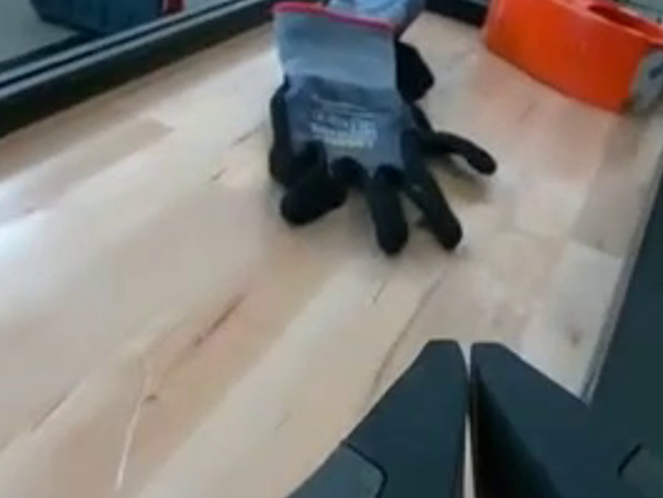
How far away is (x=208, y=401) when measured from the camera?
0.989 ft

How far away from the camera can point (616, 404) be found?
0.264 meters

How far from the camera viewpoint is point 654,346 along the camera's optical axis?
0.970 feet

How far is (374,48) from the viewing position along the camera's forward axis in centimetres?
55.3

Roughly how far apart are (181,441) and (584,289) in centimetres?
21.4

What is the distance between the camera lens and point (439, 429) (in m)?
0.077

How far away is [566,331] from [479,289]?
4.5 centimetres

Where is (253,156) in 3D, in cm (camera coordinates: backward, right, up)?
(-46.0, -4.2, 5.2)

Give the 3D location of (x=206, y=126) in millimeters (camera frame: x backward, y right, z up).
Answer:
(-480, -72, 72)

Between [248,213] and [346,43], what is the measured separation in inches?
7.64

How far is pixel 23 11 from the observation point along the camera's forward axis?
2988 mm

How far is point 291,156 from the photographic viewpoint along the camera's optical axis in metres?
0.438

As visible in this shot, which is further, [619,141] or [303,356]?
[619,141]

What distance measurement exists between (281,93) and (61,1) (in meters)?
2.846

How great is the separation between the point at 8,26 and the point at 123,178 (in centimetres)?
273.0

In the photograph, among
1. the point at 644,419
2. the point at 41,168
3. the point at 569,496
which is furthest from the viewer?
the point at 41,168

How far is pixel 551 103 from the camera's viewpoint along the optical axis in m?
0.610

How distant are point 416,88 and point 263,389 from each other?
0.313m

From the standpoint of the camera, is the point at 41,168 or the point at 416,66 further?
the point at 416,66

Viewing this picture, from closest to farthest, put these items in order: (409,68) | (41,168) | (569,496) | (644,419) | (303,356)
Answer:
(569,496), (644,419), (303,356), (41,168), (409,68)

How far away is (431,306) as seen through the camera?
366 mm

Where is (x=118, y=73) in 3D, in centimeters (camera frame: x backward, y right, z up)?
(-50.4, -12.9, 10.7)

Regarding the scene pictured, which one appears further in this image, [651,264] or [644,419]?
[651,264]
